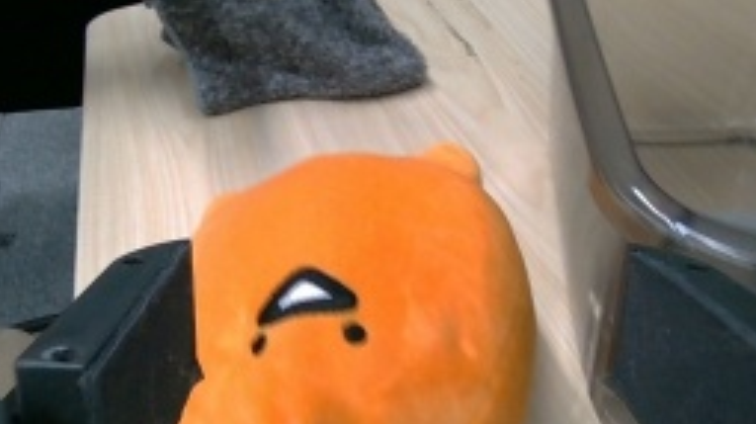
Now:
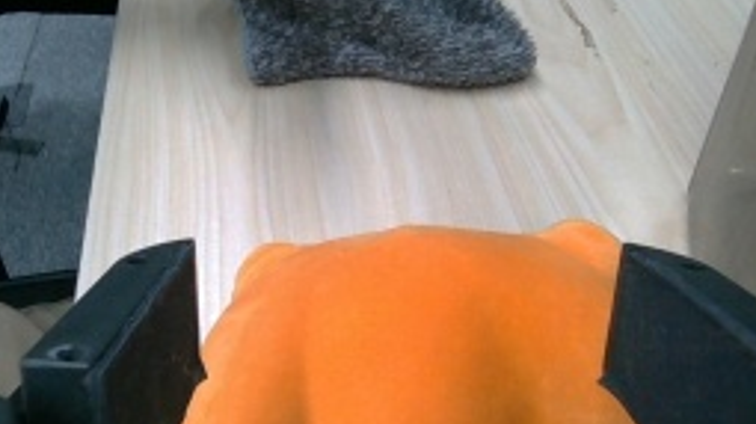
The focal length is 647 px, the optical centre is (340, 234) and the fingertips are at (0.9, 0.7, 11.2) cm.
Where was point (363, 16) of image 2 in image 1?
[285, 49]
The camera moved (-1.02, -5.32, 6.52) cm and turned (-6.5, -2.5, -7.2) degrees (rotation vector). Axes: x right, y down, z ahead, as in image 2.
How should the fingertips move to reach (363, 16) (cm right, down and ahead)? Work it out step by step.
Same point in image 1: (285, 49)
Lens distortion: small
Without the rotation = (285, 49) rotated by (6.5, 2.5, 7.2) degrees = (341, -37)
Parallax in y = -37 − 16 = -53 px
Pixels from centre = -37 − 234 = -271 px
Depth = (focal length × move down − pixels from centre × move ahead) ÷ parallax = (647 × (-5.32) − (-271) × 6.52) ÷ (-53) = (-3442.04 − (-1766.92)) ÷ (-53) = -1675.12 ÷ (-53) = 31.6 cm
Right of the camera = (x − centre x) × depth ÷ focal length = (363 − 340) × 31.6 ÷ 647 = 1.1 cm
Down from the camera = (y − centre y) × depth ÷ focal length = (16 − 234) × 31.6 ÷ 647 = -10.6 cm
Offset = (right, down, depth) − fingertips = (1.1, -10.6, 31.6) − (0.9, 0.7, 11.2) = (0.2, -11.3, 20.4) cm
Would the fingertips close on that exact spot? no
